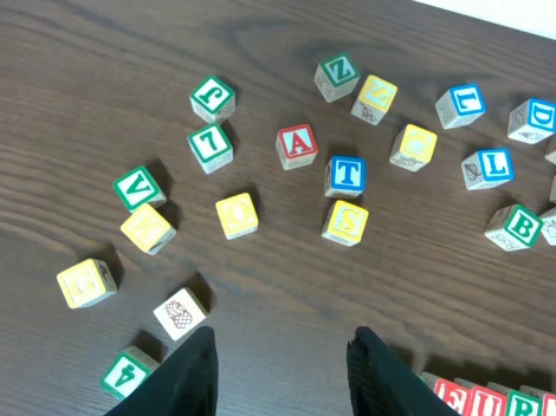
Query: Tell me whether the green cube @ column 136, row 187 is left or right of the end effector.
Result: Left, as far as I can tell.
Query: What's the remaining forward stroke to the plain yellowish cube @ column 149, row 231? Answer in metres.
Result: Around 0.204 m to go.
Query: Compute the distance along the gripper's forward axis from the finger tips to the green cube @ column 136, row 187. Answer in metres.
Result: About 0.226 m.
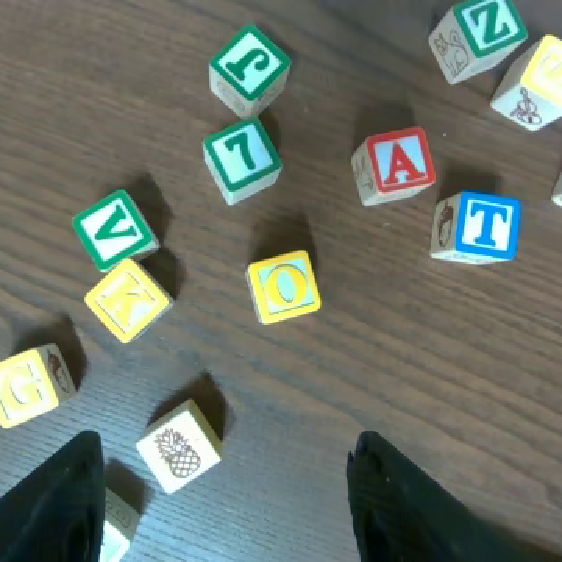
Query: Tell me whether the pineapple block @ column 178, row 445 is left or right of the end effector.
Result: Left, as far as I can tell.
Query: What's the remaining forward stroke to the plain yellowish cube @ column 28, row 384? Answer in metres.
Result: Around 0.123 m to go.
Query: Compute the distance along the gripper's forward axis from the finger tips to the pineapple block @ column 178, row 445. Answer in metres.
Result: About 0.109 m.
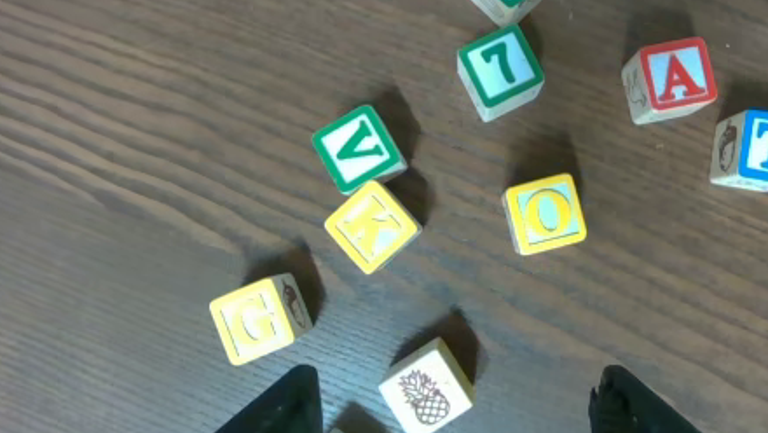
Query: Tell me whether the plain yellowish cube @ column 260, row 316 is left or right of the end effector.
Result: Left, as far as I can tell.
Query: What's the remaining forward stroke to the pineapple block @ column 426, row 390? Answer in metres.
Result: Around 0.109 m to go.
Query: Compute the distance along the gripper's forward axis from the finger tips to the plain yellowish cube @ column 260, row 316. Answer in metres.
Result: About 0.125 m.
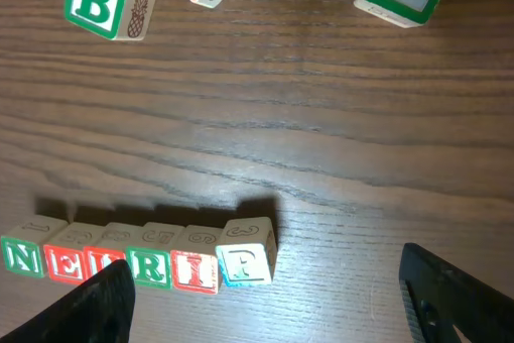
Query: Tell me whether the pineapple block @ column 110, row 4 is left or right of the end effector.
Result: Left, as far as I can tell.
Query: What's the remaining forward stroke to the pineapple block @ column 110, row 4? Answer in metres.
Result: Around 0.102 m to go.
